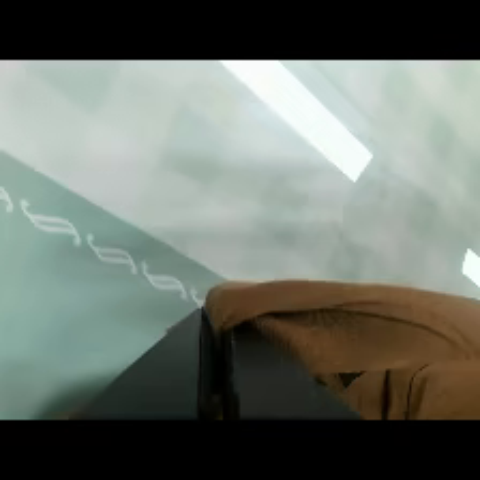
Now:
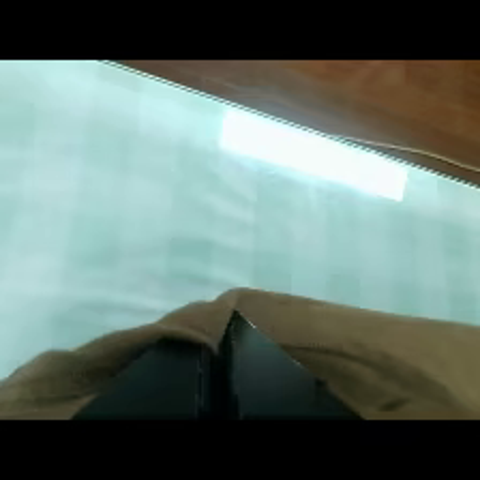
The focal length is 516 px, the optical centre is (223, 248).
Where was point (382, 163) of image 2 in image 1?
out of view
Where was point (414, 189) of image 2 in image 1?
out of view
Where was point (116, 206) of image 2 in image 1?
out of view
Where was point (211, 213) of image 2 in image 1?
out of view
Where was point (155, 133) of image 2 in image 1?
out of view
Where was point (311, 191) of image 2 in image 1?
out of view
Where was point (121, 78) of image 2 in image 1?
out of view
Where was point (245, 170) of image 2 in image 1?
out of view
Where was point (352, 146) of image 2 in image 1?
out of view
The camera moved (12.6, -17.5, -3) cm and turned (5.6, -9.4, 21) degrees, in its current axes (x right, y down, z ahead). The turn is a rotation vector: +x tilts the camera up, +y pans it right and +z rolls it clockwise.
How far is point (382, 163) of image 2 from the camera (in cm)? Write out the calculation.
Match in image 1: out of view, so can't triangulate
Estimated depth ≈ 54.5 cm
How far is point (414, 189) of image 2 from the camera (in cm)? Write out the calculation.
Match in image 1: out of view, so can't triangulate
Estimated depth ≈ 55.5 cm
